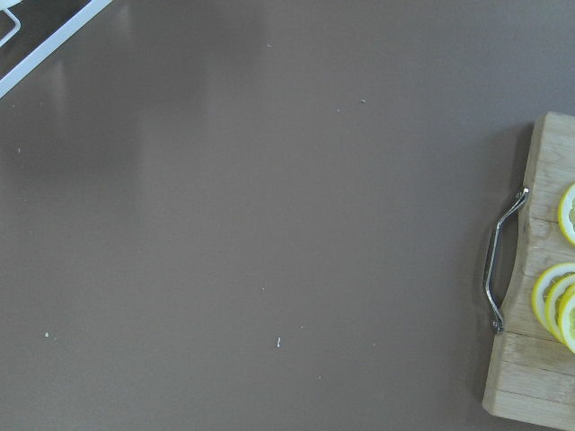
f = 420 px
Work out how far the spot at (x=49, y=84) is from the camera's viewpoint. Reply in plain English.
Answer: Its depth is about 34.3 cm.
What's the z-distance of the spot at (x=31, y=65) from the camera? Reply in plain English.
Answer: Roughly 33.8 cm.
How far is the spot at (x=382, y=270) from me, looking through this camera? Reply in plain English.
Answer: The depth is 33.1 cm.
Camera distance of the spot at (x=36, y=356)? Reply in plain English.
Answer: Around 33.2 cm.
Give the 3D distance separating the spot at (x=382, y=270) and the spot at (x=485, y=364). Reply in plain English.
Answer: About 10.8 cm apart.
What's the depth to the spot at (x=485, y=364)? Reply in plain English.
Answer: Somewhere near 32.6 cm.
